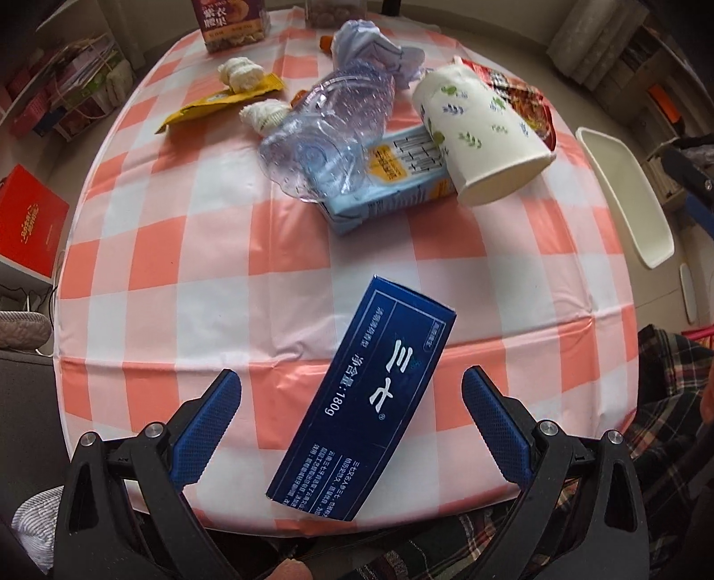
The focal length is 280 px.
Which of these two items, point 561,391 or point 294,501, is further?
point 561,391

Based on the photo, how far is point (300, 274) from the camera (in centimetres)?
17.2

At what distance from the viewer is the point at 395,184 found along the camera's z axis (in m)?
0.157

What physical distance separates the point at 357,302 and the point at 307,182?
0.077 metres

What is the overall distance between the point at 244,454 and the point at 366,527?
93mm

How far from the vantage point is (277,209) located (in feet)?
0.601

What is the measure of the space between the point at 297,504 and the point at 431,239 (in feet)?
0.574

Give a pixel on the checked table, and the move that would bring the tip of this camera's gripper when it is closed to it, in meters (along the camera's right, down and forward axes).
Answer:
(178, 249), offset (-0.129, -0.069, 0.044)

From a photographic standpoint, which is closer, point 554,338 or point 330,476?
point 330,476

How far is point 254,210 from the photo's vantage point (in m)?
0.182

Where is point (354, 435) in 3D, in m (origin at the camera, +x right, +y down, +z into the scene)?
(0.001, 0.056, 0.100)

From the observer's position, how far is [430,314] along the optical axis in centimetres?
11.1

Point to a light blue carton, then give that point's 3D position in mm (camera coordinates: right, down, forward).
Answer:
[393,183], at (26, -69, 157)

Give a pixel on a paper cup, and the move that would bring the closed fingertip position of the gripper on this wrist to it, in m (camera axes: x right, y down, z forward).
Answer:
(482, 133), offset (0.068, -0.119, -0.017)

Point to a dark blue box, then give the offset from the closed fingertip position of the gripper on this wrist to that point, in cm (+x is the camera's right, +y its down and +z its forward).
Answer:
(364, 399), offset (0.5, 0.6, -2.8)

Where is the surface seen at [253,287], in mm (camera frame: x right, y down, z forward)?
(-63, -6, 169)

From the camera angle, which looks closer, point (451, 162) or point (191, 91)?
point (451, 162)

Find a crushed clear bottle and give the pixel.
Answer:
[330,133]

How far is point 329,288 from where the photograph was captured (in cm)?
17.1

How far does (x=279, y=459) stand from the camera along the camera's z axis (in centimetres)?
14.4

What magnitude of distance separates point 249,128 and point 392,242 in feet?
0.549

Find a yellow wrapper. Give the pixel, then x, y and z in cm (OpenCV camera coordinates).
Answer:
[222, 103], at (-11.5, -17.2, 18.1)

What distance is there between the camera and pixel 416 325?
109mm
